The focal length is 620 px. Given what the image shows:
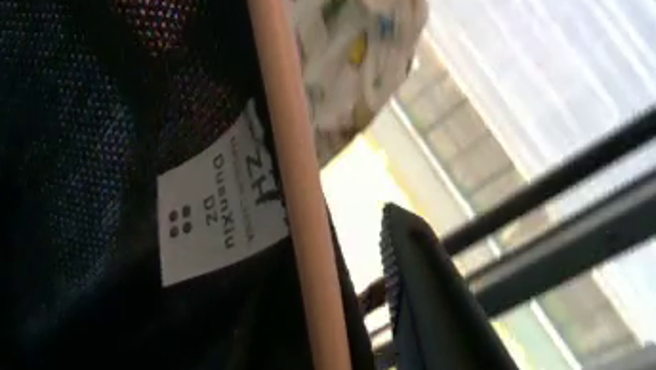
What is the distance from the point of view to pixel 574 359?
1168 mm

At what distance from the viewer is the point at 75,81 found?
0.474ft

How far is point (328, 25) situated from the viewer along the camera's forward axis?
1.585 ft

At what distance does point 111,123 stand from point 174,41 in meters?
0.026

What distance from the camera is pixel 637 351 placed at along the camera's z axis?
103.7 cm

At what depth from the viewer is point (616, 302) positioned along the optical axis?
3.620ft

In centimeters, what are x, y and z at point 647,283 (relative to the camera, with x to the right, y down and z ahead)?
(54.9, 17.0, 107.7)

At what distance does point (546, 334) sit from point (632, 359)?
0.593 feet

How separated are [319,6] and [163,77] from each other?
1.276 feet

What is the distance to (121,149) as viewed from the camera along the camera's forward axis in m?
0.144

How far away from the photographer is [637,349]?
41.13 inches

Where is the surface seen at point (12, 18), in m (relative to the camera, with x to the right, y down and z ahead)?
(-0.075, -0.039, 0.146)

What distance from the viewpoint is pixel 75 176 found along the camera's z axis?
5.89 inches

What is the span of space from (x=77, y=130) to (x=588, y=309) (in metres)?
1.145

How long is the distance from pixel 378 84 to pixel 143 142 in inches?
11.15

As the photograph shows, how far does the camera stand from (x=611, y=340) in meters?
1.123

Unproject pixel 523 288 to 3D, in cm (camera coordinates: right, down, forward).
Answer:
(32.6, 17.5, 104.2)
